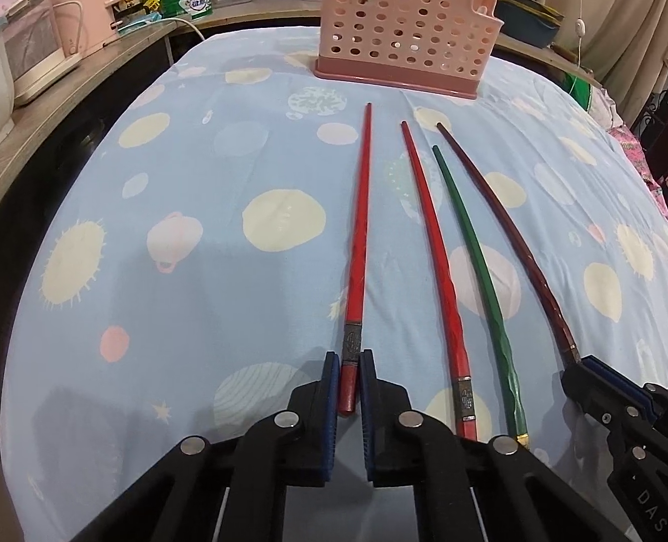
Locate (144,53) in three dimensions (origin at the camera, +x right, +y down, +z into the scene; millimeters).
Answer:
(-355, -401, 376)

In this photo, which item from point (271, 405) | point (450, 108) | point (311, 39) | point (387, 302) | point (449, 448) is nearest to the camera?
point (449, 448)

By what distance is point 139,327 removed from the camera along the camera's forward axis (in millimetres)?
128

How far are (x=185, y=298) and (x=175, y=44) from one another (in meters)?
0.701

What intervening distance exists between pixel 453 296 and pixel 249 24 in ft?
2.175

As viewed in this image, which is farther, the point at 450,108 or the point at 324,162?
the point at 450,108

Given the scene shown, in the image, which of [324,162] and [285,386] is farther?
[324,162]

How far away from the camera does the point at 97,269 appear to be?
0.468ft

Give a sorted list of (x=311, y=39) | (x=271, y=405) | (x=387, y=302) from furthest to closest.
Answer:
1. (x=311, y=39)
2. (x=387, y=302)
3. (x=271, y=405)

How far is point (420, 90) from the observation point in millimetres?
271

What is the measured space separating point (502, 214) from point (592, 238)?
0.304ft

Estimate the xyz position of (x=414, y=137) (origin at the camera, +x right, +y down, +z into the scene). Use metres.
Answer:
(0.061, -0.103, 0.215)

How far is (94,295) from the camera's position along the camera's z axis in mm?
134

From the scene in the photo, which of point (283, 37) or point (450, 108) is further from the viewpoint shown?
point (283, 37)

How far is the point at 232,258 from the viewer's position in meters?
0.150

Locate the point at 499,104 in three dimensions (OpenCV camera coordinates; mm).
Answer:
(185, -192, 274)

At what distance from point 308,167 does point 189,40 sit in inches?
25.86

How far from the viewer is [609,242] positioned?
0.176m

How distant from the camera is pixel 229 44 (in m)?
0.337

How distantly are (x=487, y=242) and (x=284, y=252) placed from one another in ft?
0.382

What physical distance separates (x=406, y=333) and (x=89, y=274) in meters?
0.182

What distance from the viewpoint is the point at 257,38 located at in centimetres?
35.3

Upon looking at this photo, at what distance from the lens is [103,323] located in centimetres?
12.7
